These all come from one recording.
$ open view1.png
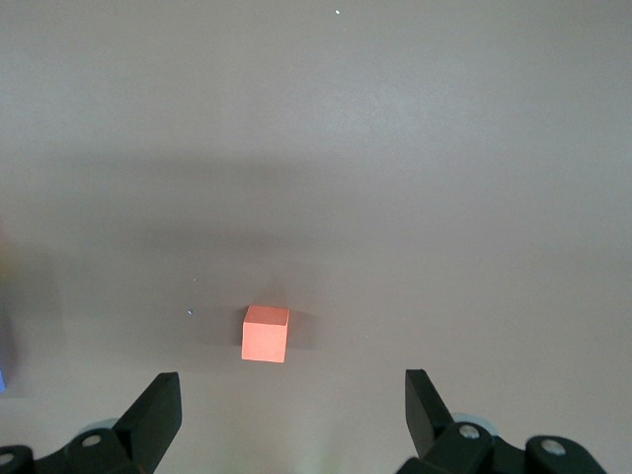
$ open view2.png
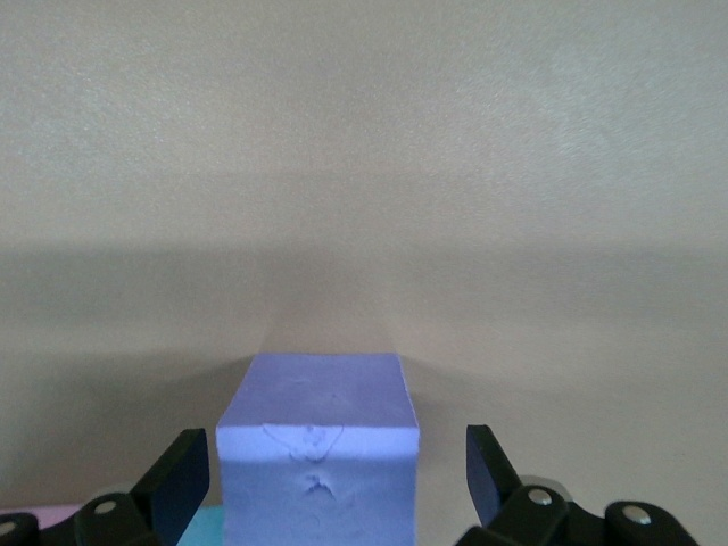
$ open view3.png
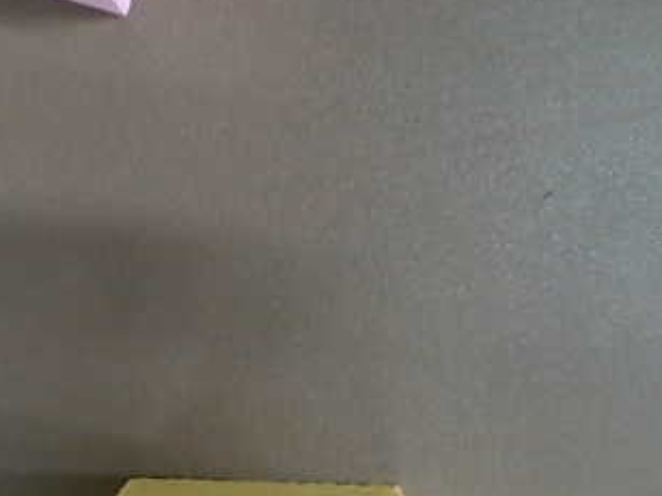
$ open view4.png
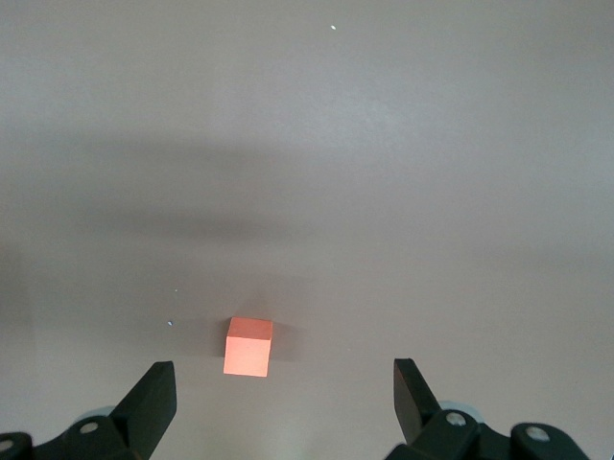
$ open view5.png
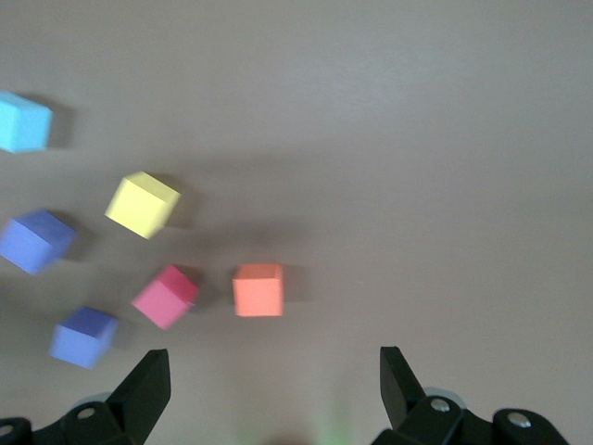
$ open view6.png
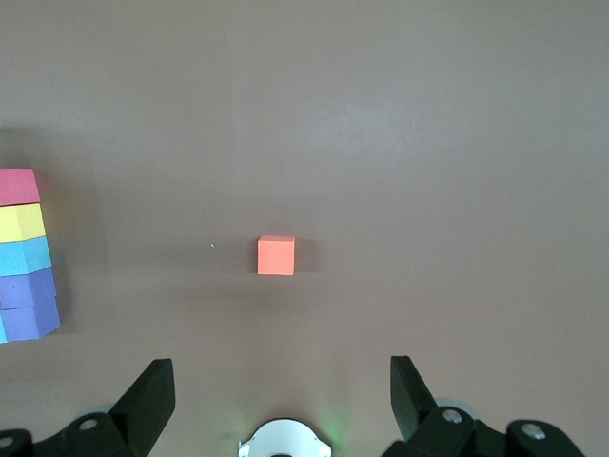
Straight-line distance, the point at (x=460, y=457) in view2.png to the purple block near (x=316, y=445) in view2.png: 9.9 cm.
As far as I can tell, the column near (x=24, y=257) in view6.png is 63.9 cm from the camera.
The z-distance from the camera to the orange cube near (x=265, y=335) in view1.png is 54.5 cm.
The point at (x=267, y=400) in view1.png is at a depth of 64.1 cm.
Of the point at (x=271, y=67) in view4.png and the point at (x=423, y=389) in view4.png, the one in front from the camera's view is the point at (x=423, y=389) in view4.png.
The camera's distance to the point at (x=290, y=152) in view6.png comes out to 67.0 cm.
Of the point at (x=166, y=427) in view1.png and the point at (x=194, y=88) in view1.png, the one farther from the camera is the point at (x=194, y=88) in view1.png.
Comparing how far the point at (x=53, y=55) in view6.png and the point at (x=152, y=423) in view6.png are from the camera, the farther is the point at (x=53, y=55) in view6.png.
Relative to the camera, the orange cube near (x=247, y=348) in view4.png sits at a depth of 51.9 cm.
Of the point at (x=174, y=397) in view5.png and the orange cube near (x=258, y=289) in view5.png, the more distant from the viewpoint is the point at (x=174, y=397) in view5.png.
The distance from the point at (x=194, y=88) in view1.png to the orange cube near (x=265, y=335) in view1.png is 35.4 cm.
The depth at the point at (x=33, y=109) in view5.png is 47.3 cm.
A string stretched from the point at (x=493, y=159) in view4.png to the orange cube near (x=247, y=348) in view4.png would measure 44.0 cm.
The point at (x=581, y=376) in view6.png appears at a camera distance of 73.3 cm.
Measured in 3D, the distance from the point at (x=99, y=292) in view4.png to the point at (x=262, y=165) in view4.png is 30.9 cm.
